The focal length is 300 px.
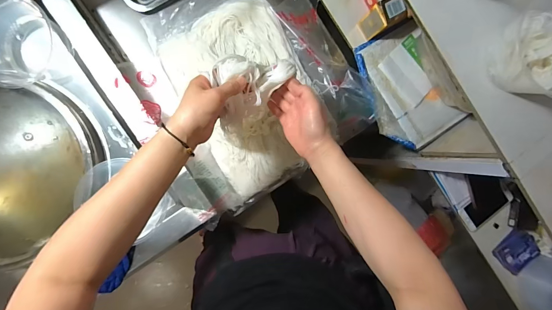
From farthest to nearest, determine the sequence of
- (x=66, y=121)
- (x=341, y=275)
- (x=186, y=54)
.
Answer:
1. (x=186, y=54)
2. (x=66, y=121)
3. (x=341, y=275)

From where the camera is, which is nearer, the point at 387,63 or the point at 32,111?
the point at 32,111

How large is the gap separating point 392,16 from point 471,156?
0.989ft

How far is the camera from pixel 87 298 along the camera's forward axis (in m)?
0.30

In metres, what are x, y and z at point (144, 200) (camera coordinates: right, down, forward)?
(-0.150, 0.053, 0.345)

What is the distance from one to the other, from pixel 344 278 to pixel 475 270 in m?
0.91

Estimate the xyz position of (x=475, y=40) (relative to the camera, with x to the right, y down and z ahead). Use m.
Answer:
(0.287, -0.166, 0.426)

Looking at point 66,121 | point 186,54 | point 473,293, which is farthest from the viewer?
point 473,293

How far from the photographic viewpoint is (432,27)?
0.45 m

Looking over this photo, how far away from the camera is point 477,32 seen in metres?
0.42

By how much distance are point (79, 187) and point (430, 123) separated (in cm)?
70.1

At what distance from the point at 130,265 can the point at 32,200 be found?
196mm

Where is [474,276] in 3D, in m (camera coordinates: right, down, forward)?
(0.729, 0.446, 1.090)

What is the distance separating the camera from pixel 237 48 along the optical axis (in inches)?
25.12

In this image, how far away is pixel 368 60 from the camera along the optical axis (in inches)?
25.39

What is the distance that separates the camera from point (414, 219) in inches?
43.68

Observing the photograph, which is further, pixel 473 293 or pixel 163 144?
pixel 473 293

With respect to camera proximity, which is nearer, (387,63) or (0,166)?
(0,166)

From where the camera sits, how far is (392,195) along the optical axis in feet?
3.59

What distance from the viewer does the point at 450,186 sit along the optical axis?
68.1 cm

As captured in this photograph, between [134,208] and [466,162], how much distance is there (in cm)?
55.7

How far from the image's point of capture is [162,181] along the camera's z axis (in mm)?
359

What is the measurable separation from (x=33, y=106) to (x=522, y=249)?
3.429 ft
